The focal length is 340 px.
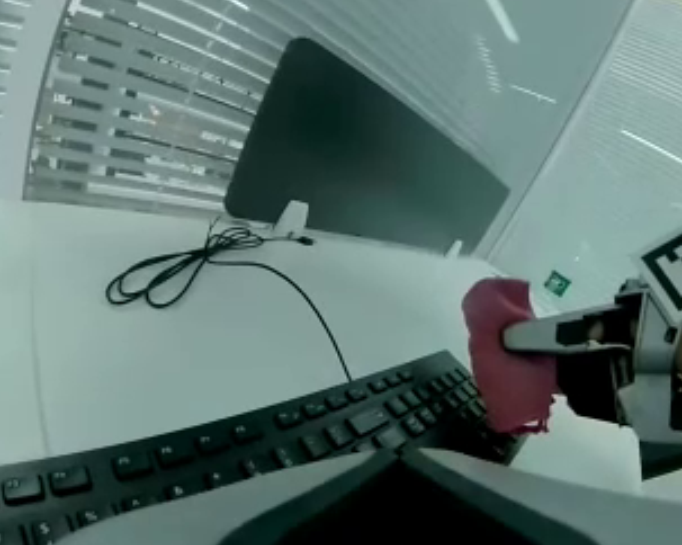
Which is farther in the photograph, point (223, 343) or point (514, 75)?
point (514, 75)

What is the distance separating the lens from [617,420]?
0.707 feet

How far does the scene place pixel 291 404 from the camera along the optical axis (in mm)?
205

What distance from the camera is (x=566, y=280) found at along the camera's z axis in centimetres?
87.4

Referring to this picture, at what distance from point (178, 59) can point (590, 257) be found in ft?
3.84

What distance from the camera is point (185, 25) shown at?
0.31 metres

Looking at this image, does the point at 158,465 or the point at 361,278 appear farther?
the point at 361,278

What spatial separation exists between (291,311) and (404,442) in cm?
17.5

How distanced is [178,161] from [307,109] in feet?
0.55

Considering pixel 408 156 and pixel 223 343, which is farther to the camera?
pixel 408 156

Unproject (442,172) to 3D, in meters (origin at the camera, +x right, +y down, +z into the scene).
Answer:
(0.203, -0.208, 0.661)

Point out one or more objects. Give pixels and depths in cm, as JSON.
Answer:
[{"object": "keyboard", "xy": [174, 471], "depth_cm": 13.8}, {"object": "cloth", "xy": [496, 350], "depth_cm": 27.9}]

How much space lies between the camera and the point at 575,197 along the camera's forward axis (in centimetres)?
96.1

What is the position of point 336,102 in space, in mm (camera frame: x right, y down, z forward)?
(-10, -225, 428)

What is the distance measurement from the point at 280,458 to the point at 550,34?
1011 millimetres

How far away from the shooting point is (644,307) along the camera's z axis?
0.18 m

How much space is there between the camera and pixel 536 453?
0.903 ft

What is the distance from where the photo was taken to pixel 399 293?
498 millimetres
